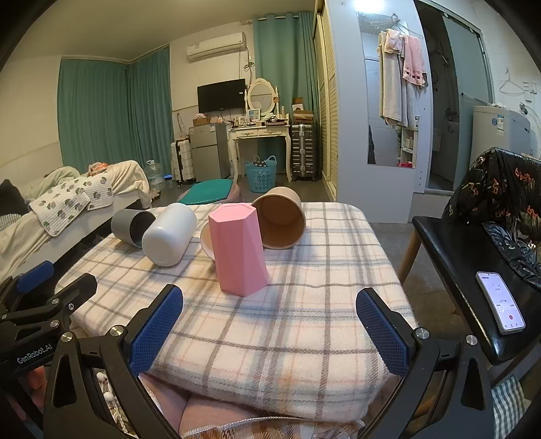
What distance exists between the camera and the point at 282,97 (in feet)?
7.838

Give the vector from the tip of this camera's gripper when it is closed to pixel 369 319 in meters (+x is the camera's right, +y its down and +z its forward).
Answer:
(0.048, 0.010, -0.041)

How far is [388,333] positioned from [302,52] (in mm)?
3119

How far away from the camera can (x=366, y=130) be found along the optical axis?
3.770 feet

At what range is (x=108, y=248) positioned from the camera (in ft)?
1.153

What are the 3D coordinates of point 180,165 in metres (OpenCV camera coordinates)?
(-1.301, -0.879, 2.735)

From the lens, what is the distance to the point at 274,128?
7.478ft

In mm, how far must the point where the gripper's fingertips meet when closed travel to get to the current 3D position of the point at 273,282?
129

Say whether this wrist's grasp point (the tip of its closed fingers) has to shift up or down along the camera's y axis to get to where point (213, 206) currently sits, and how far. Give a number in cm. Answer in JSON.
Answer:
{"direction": "up", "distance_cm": 8.7}

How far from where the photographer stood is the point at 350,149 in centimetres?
122.9

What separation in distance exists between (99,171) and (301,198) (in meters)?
1.850

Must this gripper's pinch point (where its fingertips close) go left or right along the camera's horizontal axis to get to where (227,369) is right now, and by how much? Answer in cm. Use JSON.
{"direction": "left", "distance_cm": 3.9}

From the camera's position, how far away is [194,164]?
105.18 inches

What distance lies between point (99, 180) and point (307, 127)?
2151mm

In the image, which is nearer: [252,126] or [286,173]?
[252,126]

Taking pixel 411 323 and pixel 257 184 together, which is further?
pixel 257 184

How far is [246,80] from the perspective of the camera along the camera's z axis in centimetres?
236.1

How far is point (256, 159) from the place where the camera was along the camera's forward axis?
2217mm

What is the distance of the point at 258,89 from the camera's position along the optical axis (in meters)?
2.351

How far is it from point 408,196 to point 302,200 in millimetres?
986

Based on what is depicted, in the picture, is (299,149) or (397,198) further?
(299,149)

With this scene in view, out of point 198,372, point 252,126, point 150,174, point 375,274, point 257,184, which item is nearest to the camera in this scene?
point 198,372

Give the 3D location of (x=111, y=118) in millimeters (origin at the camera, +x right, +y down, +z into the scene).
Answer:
(-2639, -1794, 2336)

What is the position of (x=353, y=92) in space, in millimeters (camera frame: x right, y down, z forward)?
(525, -853, 1043)

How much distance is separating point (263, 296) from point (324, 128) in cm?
236.5

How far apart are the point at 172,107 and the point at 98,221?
247.9 centimetres

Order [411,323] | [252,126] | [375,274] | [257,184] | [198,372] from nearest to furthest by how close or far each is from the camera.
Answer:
1. [198,372]
2. [411,323]
3. [375,274]
4. [257,184]
5. [252,126]
